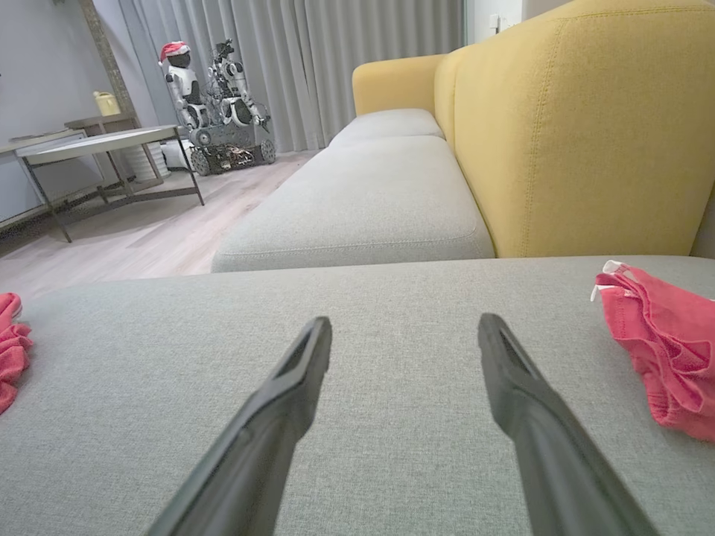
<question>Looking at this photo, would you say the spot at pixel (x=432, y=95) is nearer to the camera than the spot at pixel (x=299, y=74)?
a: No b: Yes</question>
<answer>b</answer>
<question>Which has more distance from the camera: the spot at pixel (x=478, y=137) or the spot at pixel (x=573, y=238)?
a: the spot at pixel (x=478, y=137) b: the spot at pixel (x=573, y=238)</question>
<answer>a</answer>
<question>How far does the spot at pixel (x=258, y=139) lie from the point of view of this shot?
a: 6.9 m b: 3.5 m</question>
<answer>b</answer>
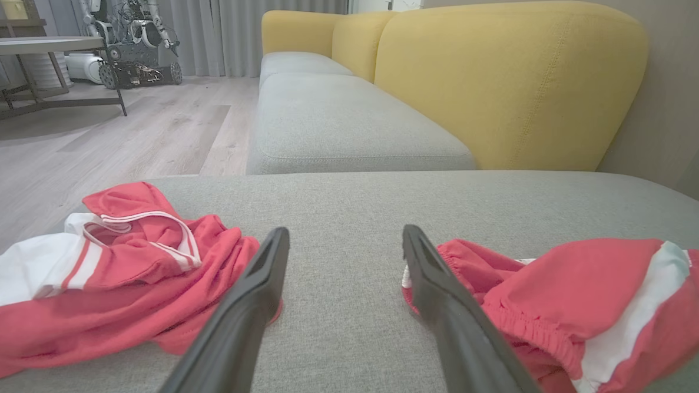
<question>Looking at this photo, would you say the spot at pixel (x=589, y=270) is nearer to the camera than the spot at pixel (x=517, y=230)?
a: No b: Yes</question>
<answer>b</answer>
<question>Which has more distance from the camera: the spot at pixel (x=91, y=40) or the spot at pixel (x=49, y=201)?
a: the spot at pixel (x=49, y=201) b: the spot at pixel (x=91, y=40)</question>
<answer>b</answer>
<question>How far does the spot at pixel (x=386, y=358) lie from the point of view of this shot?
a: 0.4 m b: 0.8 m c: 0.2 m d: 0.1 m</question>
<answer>c</answer>
